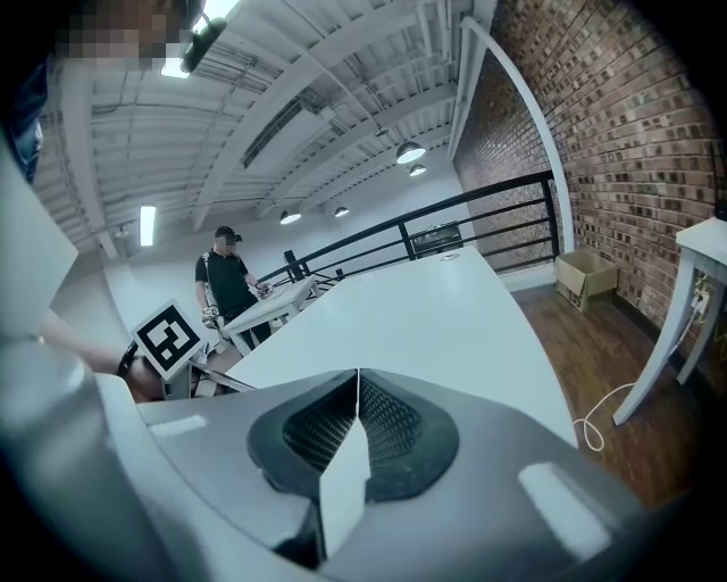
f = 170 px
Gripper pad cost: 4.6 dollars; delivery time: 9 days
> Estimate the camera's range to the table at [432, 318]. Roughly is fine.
0.3 m
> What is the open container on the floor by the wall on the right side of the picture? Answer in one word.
Box
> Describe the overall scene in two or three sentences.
A wide fisheye view shows a gripper with dark textured fingers in front of a white table in a room with an arched ceiling. A person in a black shirt and cap stands at another table in the background, near a black railing. There is a brick wall and a wooden floor on the right.
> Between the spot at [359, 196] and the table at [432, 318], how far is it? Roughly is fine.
6.1 m
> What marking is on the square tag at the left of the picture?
A black and white blocky pattern
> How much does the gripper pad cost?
4.6 dollars
